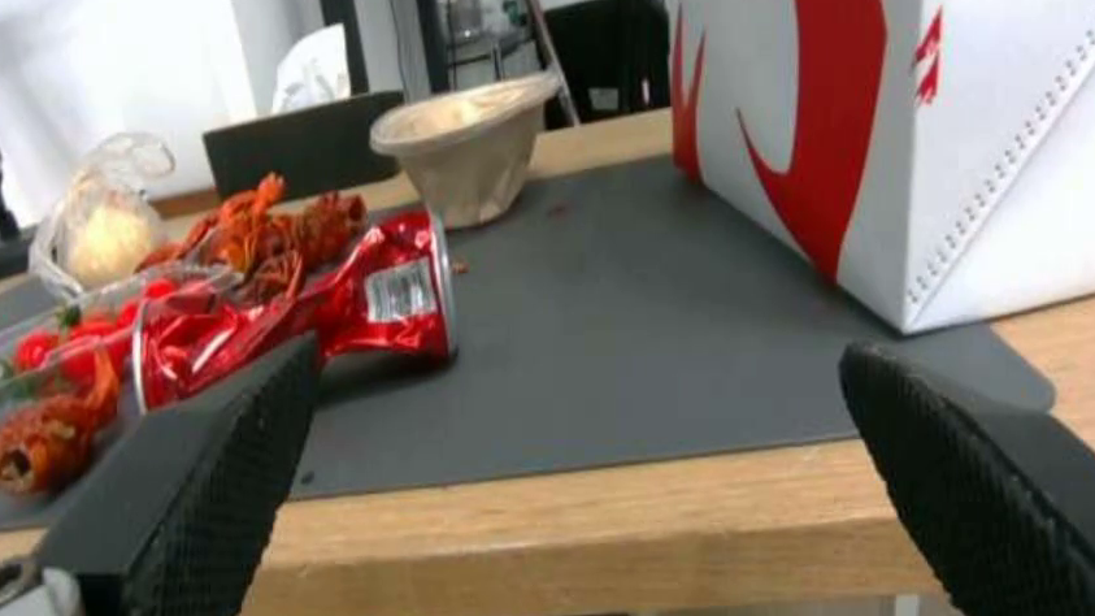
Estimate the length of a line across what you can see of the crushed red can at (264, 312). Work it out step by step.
Physical size ≈ 13.7 cm
Endpoints: (134, 335), (450, 281)
Size in the image = √((450 - 134)² + (335 - 281)²) = 321 px
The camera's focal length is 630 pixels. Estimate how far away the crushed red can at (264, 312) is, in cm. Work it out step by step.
Depth = focal length · physical size / size in the image = 630 · 13.7 / 321 = 26.9 cm
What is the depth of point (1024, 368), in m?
0.216
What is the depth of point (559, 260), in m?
0.404
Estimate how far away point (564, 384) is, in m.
0.274
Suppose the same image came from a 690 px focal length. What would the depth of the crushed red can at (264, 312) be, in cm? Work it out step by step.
Depth = focal length · physical size / size in the image = 690 · 13.7 / 321 = 29.4 cm
